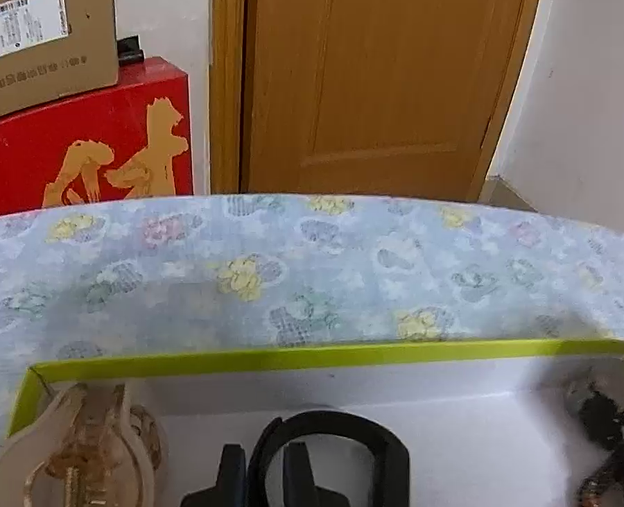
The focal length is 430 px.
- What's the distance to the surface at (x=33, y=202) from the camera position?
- 54.0 centimeters.
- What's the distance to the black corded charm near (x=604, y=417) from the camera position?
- 15.6 centimeters.
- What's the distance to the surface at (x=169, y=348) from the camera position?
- 17.3 centimeters.
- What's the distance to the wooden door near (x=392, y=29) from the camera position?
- 84.3 centimeters.
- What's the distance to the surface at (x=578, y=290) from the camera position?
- 25.6 centimeters.
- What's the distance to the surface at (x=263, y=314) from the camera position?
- 19.5 centimeters.
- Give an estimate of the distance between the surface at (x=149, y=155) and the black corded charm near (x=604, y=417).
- 64.8 centimeters.
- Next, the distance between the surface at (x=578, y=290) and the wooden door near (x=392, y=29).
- 78.3 centimeters.
